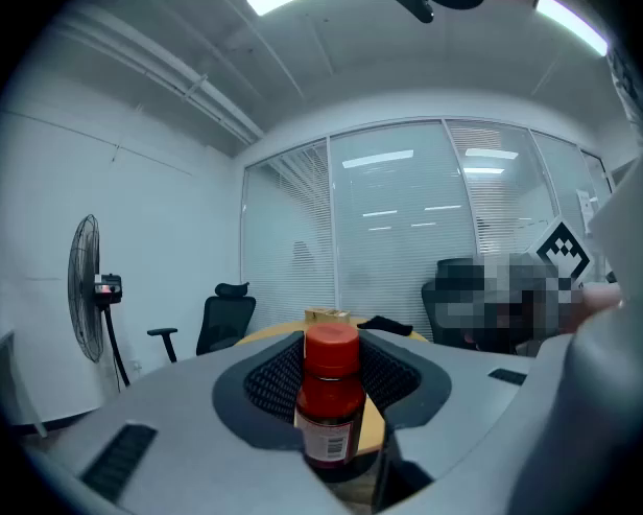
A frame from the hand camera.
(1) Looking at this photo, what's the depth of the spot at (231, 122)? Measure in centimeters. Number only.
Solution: 126.0
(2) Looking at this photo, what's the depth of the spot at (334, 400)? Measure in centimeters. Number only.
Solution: 7.5
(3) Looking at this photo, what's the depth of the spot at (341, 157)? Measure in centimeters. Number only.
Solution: 124.6
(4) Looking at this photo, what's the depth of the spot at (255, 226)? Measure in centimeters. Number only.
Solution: 155.5
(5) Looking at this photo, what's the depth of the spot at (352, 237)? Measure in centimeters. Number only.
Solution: 118.8
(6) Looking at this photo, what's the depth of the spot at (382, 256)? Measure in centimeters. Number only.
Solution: 109.6
